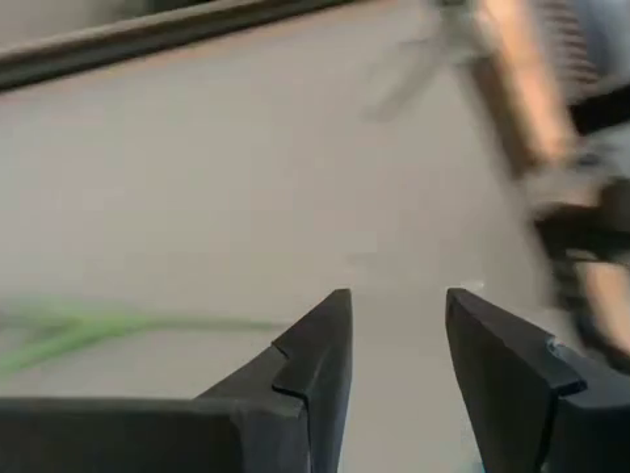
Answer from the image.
**Question:** I want to know how far the spot at pixel (416, 170) is from the camera.
Options: 28.9 cm | 47.7 cm
**Answer:** 47.7 cm

**Question:** What's the camera's distance to the spot at pixel (126, 442)?
Options: 3.7 cm | 1.3 cm | 2.2 cm
**Answer:** 3.7 cm

**Question:** Camera-to-spot at pixel (129, 138) range?
Options: 36.6 cm | 79.7 cm
**Answer:** 36.6 cm

**Question:** Taking depth into account, what's the distance between the spot at pixel (126, 442) and the spot at pixel (579, 196)?
Options: 42.5 cm | 27.0 cm | 105.4 cm | 67.0 cm
**Answer:** 67.0 cm

